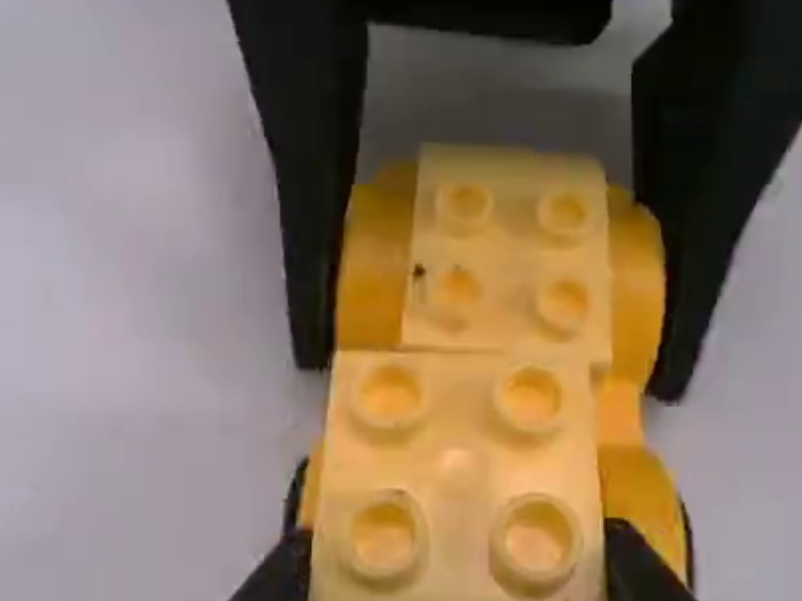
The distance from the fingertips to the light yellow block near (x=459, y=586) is 11 millimetres.
